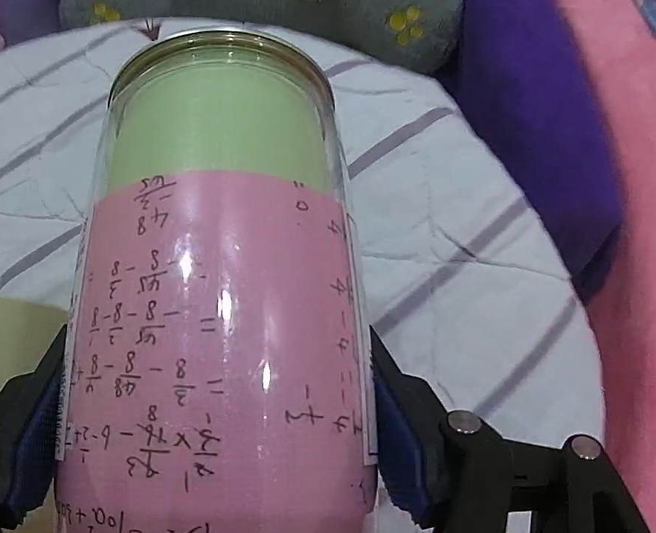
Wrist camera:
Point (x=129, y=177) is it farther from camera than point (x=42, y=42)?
no
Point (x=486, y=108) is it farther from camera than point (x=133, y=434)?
yes
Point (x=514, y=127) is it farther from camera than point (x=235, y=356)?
yes
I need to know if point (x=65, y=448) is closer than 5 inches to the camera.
yes
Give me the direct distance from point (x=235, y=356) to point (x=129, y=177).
1.8 inches
